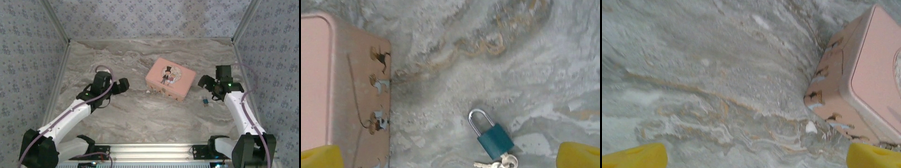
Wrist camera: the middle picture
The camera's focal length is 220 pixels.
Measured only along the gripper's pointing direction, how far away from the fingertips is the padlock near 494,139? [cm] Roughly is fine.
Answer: Approx. 8cm
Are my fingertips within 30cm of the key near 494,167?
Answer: Yes
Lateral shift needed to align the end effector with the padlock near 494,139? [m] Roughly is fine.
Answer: Right 0.04m
